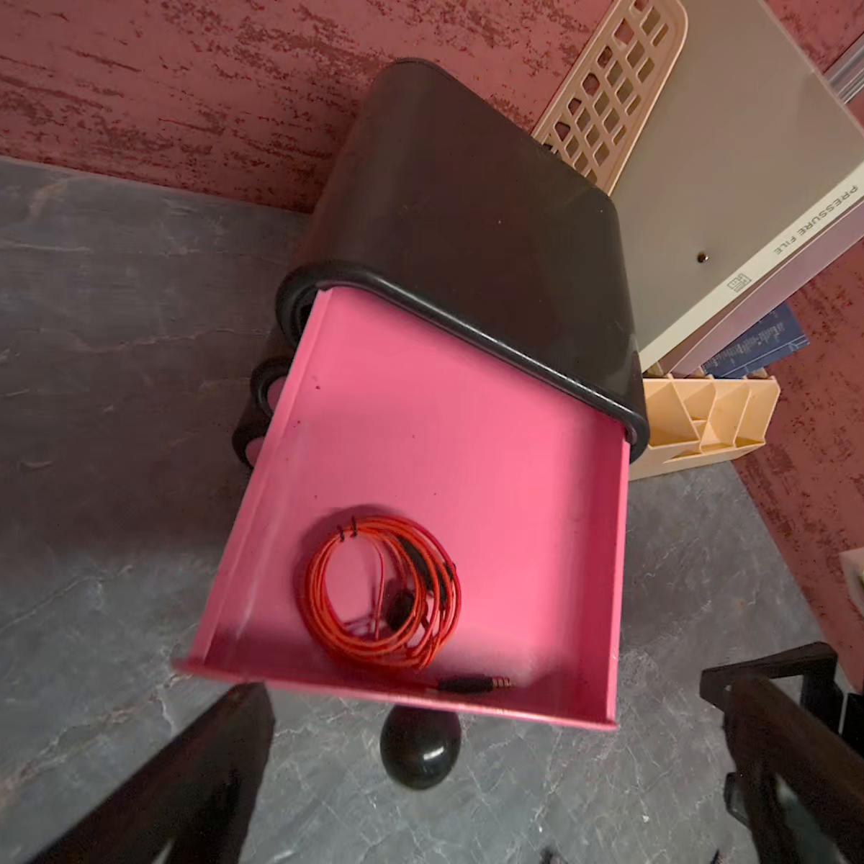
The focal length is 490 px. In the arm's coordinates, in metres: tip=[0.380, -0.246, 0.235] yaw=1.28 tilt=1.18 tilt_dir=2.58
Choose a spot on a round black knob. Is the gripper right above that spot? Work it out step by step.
Round black knob: pixel (419, 748)
Spot straight below the gripper: (261, 767)
Error right in the image ≈ 0.029 m
Error up in the image ≈ 0.000 m
Image right, in the arm's axes = (cos(yaw), sin(yaw)) = (cos(1.28), sin(1.28)) = (0.287, 0.958)
Image up, in the arm's axes = (-sin(yaw), cos(yaw)) = (-0.958, 0.287)
Move = error right × image right + error up × image up = 0.029 × (0.287, 0.958) + 0.000 × (-0.958, 0.287) = (0.008, 0.028) m
Goal = tip + move = (0.380, -0.246) + (0.008, 0.028) = (0.388, -0.218) m
Length of the move = √(0.008² + 0.028²) = 0.029 m
Lined up (within 0.02 m)? 0.029 ≥ 0.02, so no
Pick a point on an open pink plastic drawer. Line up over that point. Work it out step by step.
Open pink plastic drawer: pixel (471, 420)
Spot straight below the gripper: (261, 767)
Error right in the image ≈ 0.040 m
Error up in the image ≈ 0.137 m
Image right, in the arm's axes = (cos(yaw), sin(yaw)) = (cos(1.28), sin(1.28)) = (0.287, 0.958)
Image up, in the arm's axes = (-sin(yaw), cos(yaw)) = (-0.958, 0.287)
Move = error right × image right + error up × image up = 0.040 × (0.287, 0.958) + 0.137 × (-0.958, 0.287) = (-0.120, 0.078) m
Goal = tip + move = (0.380, -0.246) + (-0.120, 0.078) = (0.260, -0.168) m
Length of the move = √((-0.120)² + 0.078²) = 0.143 m
Already lined up (within 0.02 m)? 0.143 ≥ 0.02, so no
